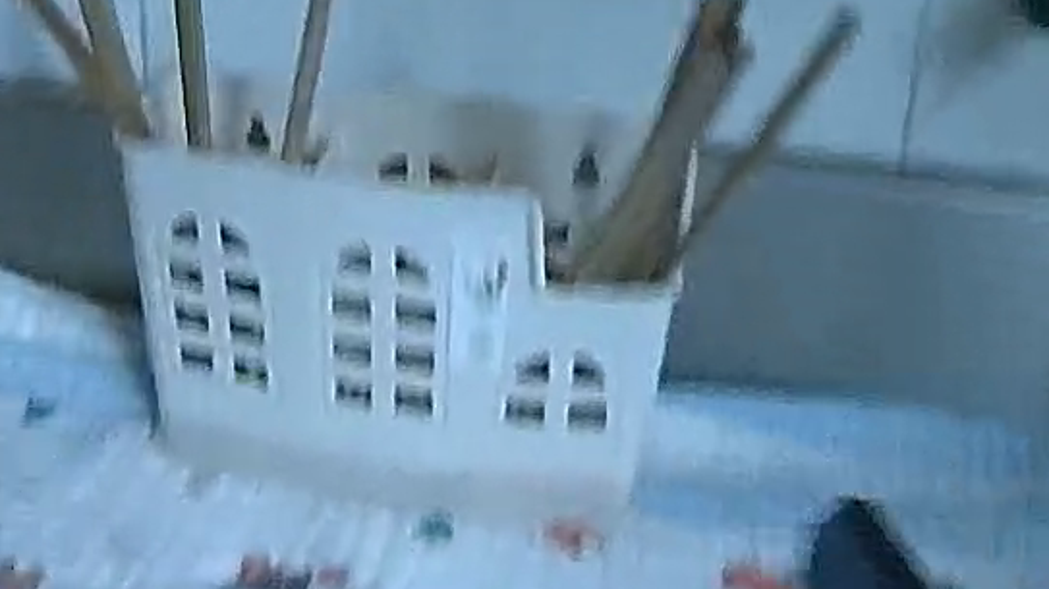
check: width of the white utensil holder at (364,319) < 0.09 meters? No
